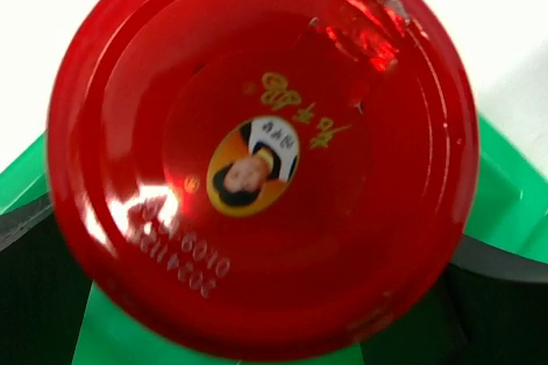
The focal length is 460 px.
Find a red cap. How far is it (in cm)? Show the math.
Position in the image: (263, 121)
Opposite edges: (48, 145), (477, 145)
Size in pixels = 477 − 48 = 429 px
True size ≈ 6.6 cm
Distance from the camera = focal length × true size ÷ size in pixels = 460 × 6.6 ÷ 429 = 7.1 cm
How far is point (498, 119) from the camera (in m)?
0.210
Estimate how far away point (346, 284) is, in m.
0.068
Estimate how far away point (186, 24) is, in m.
0.071
